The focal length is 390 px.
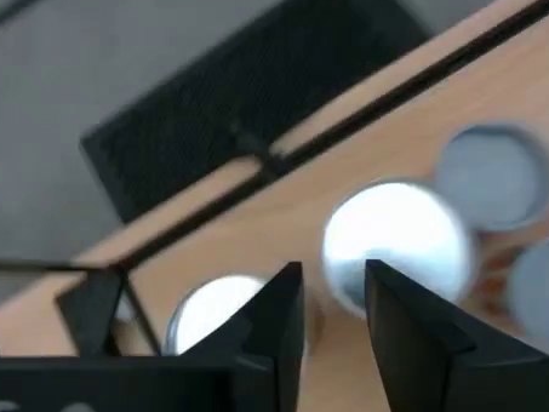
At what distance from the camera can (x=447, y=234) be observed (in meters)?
0.176

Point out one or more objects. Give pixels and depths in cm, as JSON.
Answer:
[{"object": "white-topped can", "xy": [398, 241], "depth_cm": 17.8}]

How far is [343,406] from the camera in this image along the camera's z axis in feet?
0.852

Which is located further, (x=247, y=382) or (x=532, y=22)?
(x=532, y=22)

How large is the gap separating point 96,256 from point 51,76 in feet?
4.422

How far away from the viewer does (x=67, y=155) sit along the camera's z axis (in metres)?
1.349

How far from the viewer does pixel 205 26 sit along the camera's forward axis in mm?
1353

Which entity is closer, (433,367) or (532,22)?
(433,367)

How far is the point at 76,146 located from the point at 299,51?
987 millimetres

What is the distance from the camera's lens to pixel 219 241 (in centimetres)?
29.7

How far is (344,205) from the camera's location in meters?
0.184

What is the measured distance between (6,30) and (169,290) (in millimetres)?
1698

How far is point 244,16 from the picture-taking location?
1324mm

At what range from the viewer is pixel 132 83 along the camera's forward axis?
4.458 feet

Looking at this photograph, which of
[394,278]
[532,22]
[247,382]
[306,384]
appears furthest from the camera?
[532,22]

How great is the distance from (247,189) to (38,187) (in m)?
1.278

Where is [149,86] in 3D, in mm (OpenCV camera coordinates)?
(-414, -398, 1336)

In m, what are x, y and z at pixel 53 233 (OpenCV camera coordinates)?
(-0.709, 0.088, 1.299)
